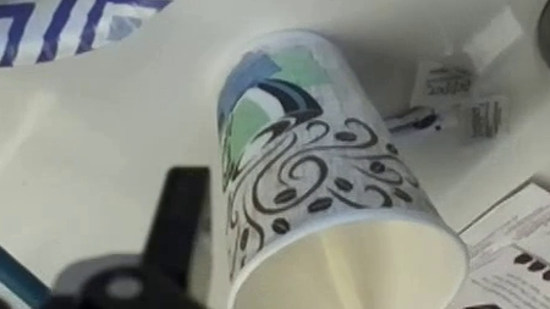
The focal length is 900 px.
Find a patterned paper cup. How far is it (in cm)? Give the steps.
Position in the image: (328, 200)
Endpoints: (228, 255), (396, 148)
Apparent size = √((396 - 228)² + (255 - 148)²) = 199 px
Physical size ≈ 7.1 cm
Distance = focal length · physical size / apparent size = 900 · 7.1 / 199 = 32.1 cm
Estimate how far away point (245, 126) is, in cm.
34.0
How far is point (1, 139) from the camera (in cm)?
38.3
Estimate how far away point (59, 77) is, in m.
0.365
